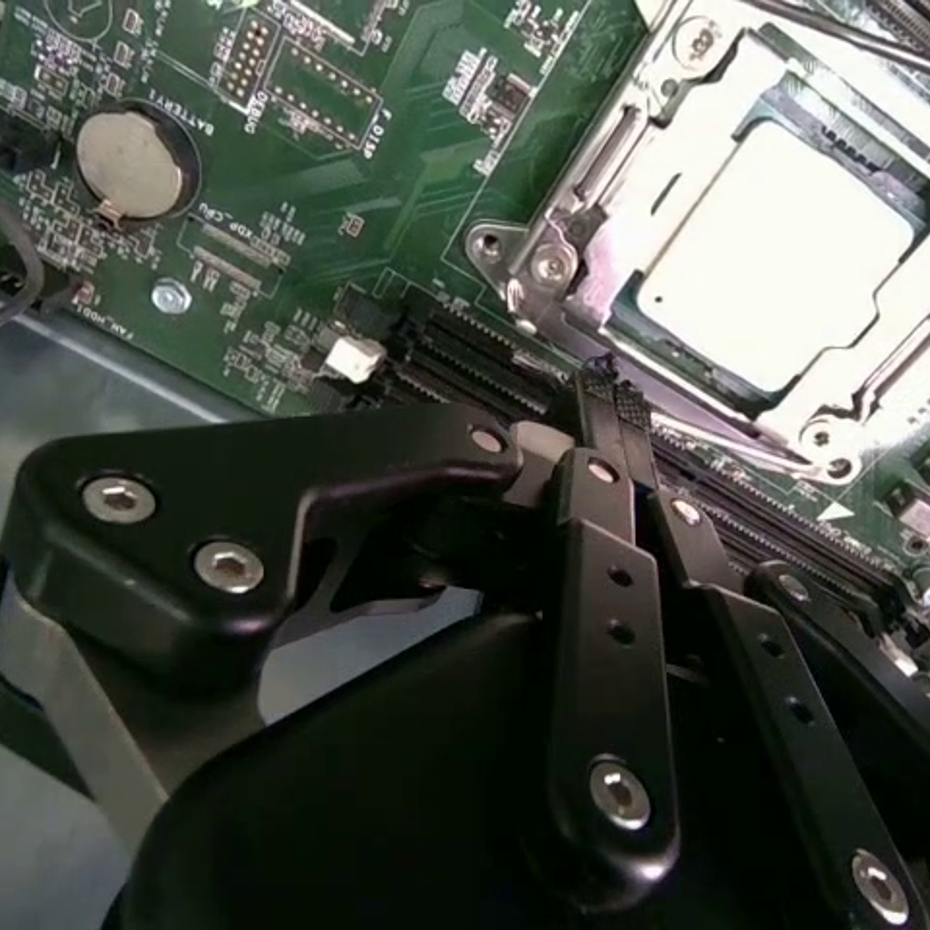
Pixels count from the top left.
### How wide is the coin battery at (132, 163) where the fingers would close on it? No need to be exact.
The coin battery at (132, 163): about 1 inch.

### Can you tell how far the cpu cover at (582, 204) is from the camera? No need to be exact.
It's about 6 inches away.

### Estimate depth: the coin battery at (132, 163). No need to be exact.
Estimated at 6 inches.

